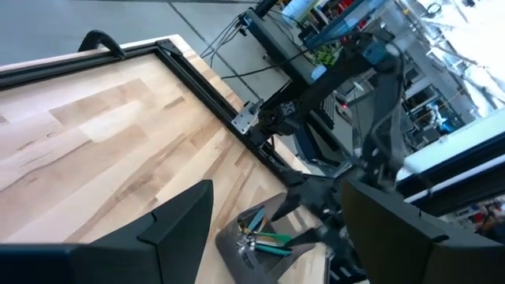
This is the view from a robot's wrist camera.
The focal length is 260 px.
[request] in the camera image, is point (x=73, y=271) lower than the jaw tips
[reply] Yes.
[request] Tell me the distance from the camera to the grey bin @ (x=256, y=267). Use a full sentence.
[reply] Looking through the camera, the grey bin @ (x=256, y=267) is about 43.3 centimeters away.
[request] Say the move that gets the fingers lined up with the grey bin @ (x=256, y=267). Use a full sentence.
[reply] You point straight at the grey bin @ (x=256, y=267) after moving 0.8 centimeters to the left and 28.9 centimeters down.
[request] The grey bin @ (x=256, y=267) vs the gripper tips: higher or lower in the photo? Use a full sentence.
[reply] The grey bin @ (x=256, y=267) is lower in the photo.
